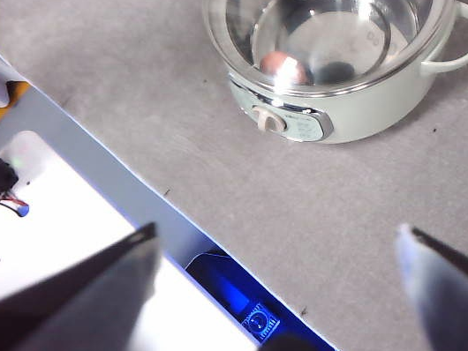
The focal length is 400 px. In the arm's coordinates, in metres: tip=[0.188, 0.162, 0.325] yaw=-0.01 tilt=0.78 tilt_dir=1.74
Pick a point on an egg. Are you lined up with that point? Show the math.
Egg: pixel (280, 65)
Where the gripper would land if lowered straight down: (327, 292)
Offset right in the picture ≈ -0.041 m
Offset up in the picture ≈ 0.245 m
Picture right, in the arm's axes = (cos(yaw), sin(yaw)) = (cos(-0.01), sin(-0.01)) = (1.000, -0.010)
Picture up, in the arm's axes = (-sin(yaw), cos(yaw)) = (0.010, 1.000)
Move = offset right * picture right + offset up * picture up = -0.041 * (1.000, -0.010) + 0.245 * (0.010, 1.000) = (-0.039, 0.245) m
New position = tip + move = (0.188, 0.162) + (-0.039, 0.245) = (0.149, 0.407) m
Length of the move = sqrt((-0.039)^2 + 0.245^2) = 0.248 m
Lined up (within 0.02 m)? 0.248 >= 0.02, so no
